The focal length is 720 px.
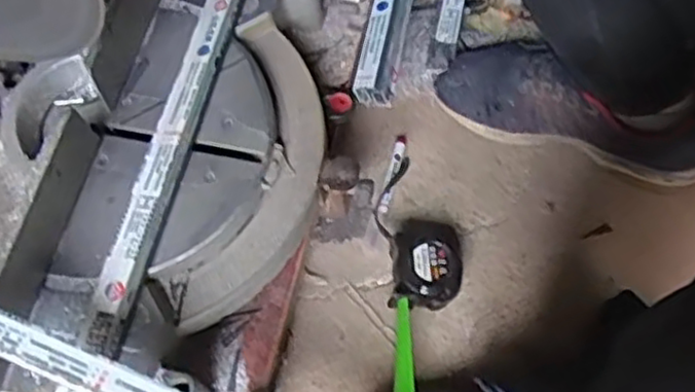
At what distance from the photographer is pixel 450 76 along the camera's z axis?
76.5 cm

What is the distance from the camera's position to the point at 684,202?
746 mm

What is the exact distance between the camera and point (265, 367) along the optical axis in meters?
0.624

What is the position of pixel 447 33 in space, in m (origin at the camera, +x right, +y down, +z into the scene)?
(0.107, -0.173, 0.767)

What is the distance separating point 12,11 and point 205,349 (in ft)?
1.032

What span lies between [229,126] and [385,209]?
0.589 feet

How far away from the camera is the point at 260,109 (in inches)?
25.77

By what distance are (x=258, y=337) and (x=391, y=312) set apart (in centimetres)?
12.9

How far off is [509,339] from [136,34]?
463 mm

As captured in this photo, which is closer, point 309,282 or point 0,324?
point 0,324

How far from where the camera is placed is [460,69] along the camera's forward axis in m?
0.762

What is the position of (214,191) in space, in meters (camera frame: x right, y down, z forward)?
(-0.115, -0.004, 0.623)

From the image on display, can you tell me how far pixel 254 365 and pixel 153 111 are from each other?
9.73 inches

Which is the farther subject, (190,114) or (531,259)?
(531,259)

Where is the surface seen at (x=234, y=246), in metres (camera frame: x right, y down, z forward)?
(-0.097, 0.043, 0.621)

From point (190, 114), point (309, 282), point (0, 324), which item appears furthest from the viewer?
point (309, 282)

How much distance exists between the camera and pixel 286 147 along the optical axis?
658 millimetres

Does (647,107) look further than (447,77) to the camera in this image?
No

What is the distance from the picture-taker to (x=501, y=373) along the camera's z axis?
66.3 centimetres

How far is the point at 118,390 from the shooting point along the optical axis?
0.493 metres

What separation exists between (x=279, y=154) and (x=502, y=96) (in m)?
0.247

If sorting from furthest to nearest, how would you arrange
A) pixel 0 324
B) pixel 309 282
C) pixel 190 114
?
1. pixel 309 282
2. pixel 190 114
3. pixel 0 324

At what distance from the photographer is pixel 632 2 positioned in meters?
0.593
